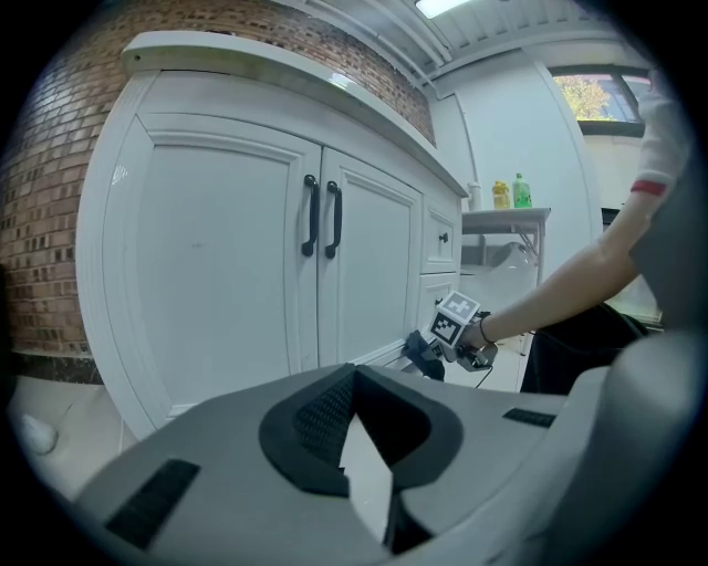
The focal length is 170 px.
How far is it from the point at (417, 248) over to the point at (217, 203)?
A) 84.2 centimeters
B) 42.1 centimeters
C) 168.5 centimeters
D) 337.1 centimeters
B) 42.1 centimeters
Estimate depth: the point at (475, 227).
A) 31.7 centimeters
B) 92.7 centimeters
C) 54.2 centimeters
B) 92.7 centimeters
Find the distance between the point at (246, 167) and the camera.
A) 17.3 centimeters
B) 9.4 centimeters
A) 17.3 centimeters
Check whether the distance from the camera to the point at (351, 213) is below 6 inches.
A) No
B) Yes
A) No
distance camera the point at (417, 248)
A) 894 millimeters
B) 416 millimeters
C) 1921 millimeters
B) 416 millimeters
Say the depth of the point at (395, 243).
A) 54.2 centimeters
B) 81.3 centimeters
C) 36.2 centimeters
C) 36.2 centimeters
